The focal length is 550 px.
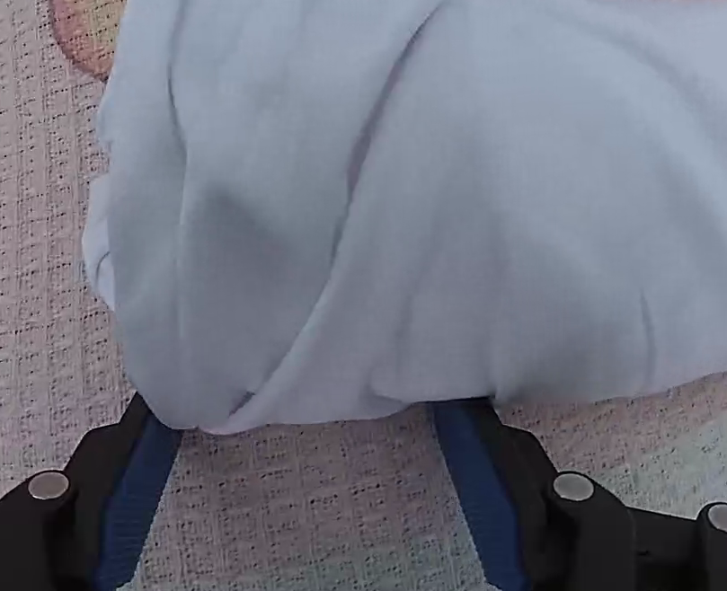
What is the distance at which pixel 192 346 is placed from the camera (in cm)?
9.8

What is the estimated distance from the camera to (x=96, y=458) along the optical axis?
0.085 m

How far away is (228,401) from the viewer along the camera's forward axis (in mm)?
104

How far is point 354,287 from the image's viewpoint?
3.77 inches

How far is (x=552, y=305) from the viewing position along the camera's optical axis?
3.89 inches

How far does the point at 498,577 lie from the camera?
79mm

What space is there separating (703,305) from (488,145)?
0.200 feet

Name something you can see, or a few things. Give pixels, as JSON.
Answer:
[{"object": "white garment", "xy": [496, 177]}]

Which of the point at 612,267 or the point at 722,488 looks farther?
the point at 722,488

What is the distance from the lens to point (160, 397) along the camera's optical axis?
101mm

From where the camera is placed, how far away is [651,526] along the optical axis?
0.253 ft

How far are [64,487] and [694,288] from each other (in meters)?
0.123

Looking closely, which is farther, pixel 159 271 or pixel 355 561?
pixel 355 561

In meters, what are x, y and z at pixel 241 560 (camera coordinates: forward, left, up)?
(0.121, 0.028, -0.065)

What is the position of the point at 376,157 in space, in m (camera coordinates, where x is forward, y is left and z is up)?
(0.091, -0.002, 0.023)

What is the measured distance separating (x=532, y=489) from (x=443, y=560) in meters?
0.050

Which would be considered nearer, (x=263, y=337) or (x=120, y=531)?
(x=120, y=531)
